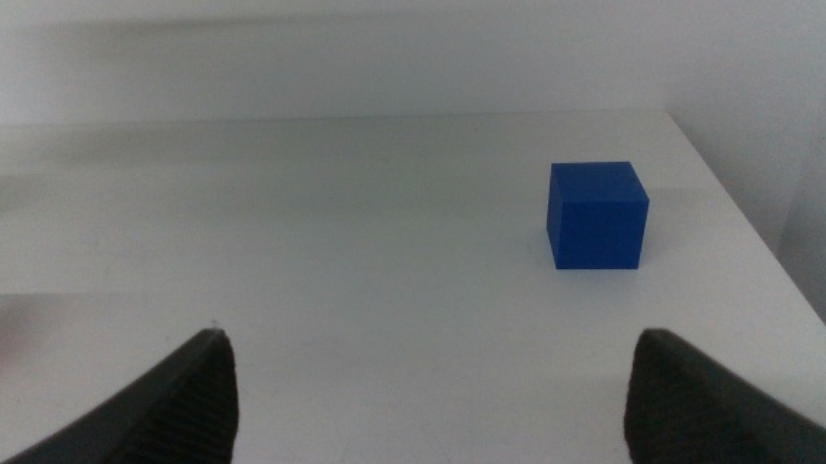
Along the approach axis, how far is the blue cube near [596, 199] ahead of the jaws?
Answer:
26.5 centimetres
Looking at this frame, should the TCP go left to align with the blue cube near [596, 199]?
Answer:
No
